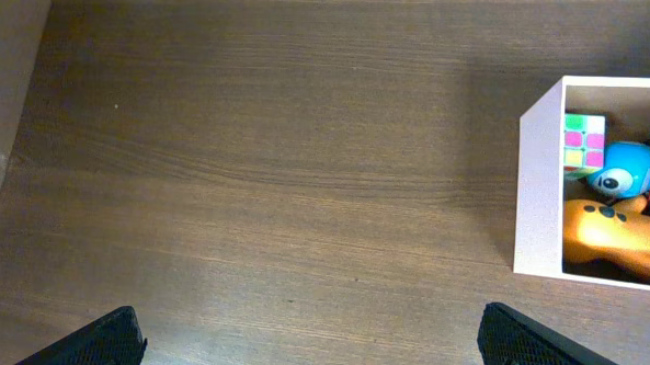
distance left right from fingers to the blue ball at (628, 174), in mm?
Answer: Right by 311 mm
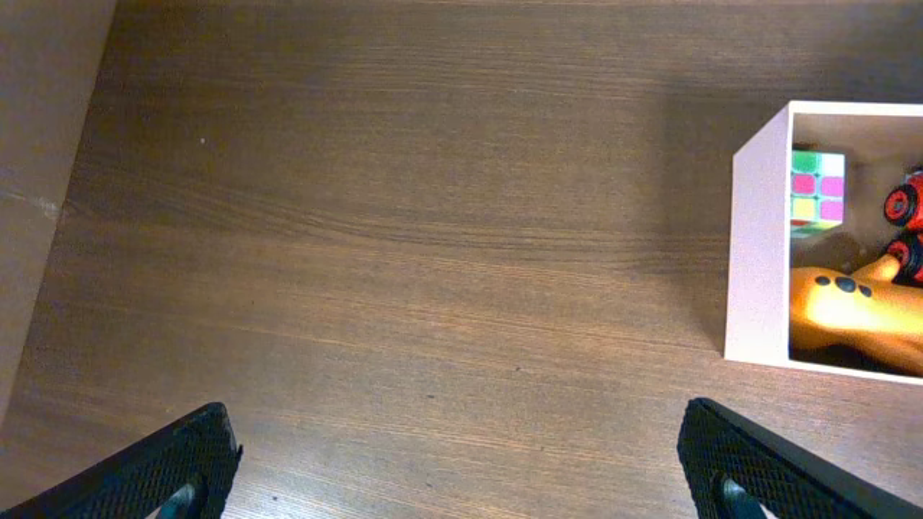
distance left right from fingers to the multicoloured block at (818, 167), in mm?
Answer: Right by 276 mm
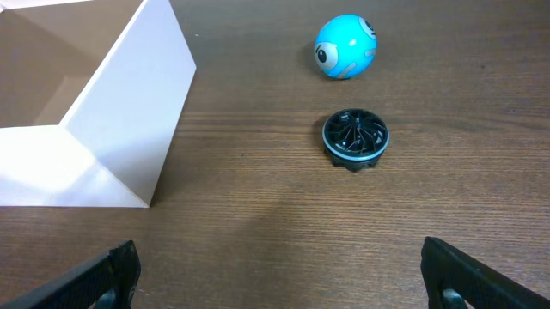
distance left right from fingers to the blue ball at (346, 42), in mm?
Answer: Right by 67 mm
